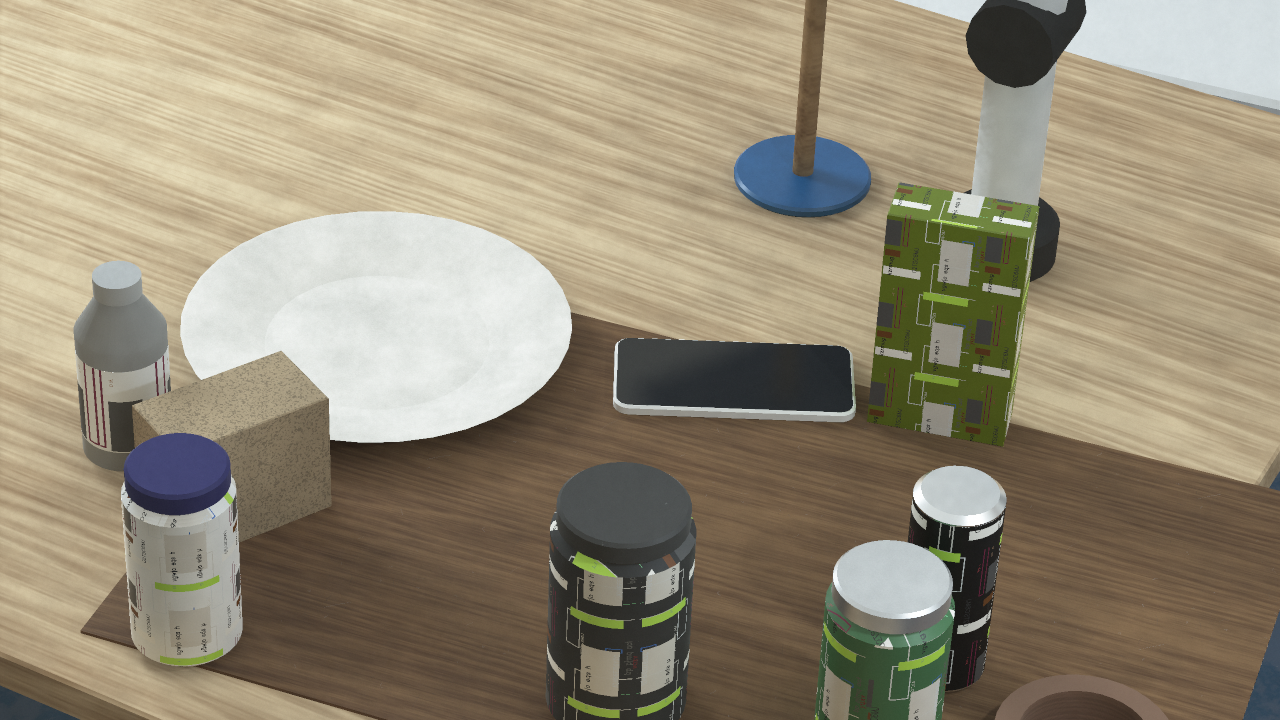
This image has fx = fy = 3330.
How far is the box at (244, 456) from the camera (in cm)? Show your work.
Actual span ≈ 10.2 cm
Endpoints: (214, 375), (271, 529)
Span in the image = √((271 − 214)² + (529 − 375)²) = 164 px
Depth = focal length × actual span / span in the image = 3330 × 10.2 / 164 = 207.1 cm
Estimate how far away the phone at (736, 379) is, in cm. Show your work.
Actual span ≈ 15.6 cm
Endpoints: (614, 375), (854, 384)
Span in the image = √((854 − 614)² + (384 − 375)²) = 240 px
Depth = focal length × actual span / span in the image = 3330 × 15.6 / 240 = 216.4 cm
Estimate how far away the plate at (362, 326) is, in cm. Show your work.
Actual span ≈ 25.5 cm
Endpoints: (180, 333), (570, 320)
Span in the image = √((570 − 180)² + (333 − 320)²) = 390 px
Depth = focal length × actual span / span in the image = 3330 × 25.5 / 390 = 217.7 cm
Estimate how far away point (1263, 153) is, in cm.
243.1
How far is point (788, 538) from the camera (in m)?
2.058
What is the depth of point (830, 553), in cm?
204.8
